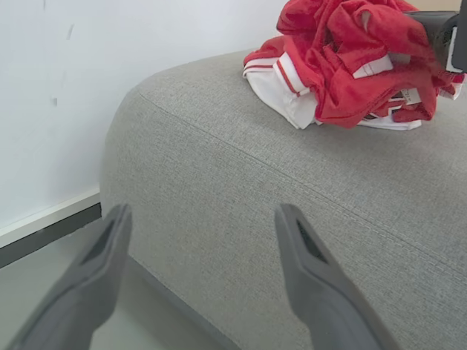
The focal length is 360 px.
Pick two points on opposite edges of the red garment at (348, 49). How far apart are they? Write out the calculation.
True span ≈ 18.5 cm
Edges: (288, 3), (433, 115)
Apparent span = √((433 − 288)² + (115 − 3)²) = 183 px
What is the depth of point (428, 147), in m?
0.362
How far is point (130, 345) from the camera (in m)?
0.512
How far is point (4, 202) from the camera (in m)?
0.523
